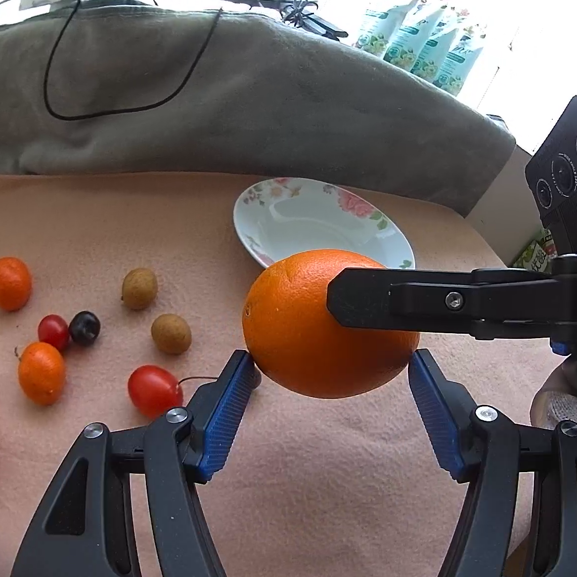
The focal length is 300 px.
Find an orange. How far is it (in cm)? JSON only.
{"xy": [294, 340], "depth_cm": 10.2}
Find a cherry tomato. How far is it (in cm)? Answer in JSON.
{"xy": [155, 390], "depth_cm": 13.2}
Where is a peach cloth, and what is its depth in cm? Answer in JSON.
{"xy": [336, 495], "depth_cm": 14.3}
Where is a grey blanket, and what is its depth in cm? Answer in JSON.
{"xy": [276, 100], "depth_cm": 26.3}
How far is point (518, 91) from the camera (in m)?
1.175
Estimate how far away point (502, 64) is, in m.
1.029
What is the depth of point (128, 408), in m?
0.137
